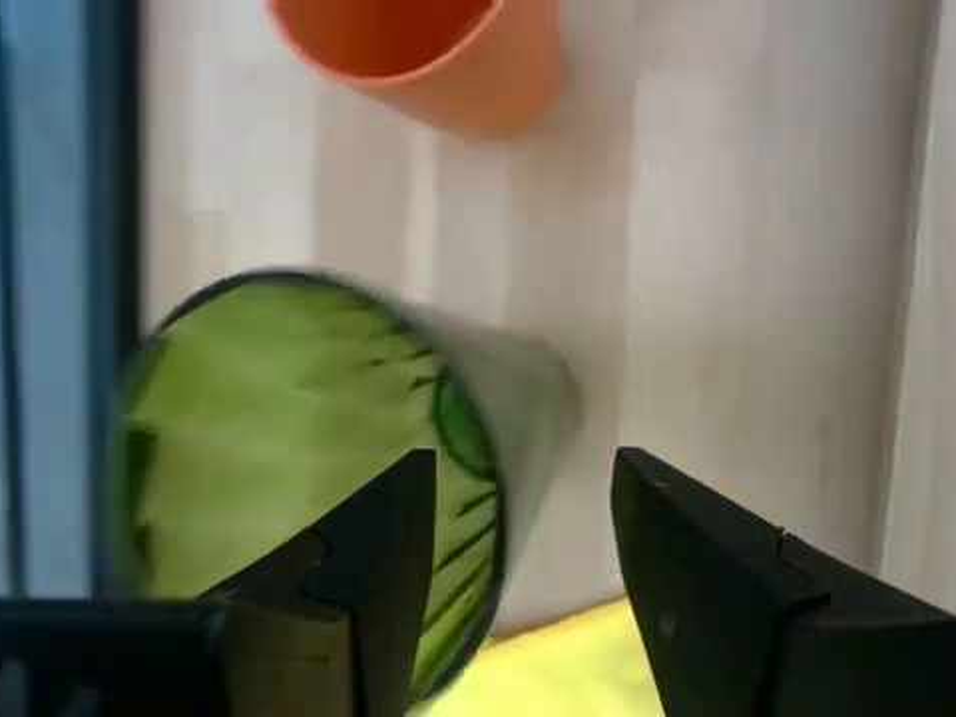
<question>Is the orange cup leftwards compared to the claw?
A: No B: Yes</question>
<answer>B</answer>
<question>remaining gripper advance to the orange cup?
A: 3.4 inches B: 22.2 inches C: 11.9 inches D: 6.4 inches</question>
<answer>A</answer>
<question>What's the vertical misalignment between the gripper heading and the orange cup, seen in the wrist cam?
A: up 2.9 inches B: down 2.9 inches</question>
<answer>A</answer>
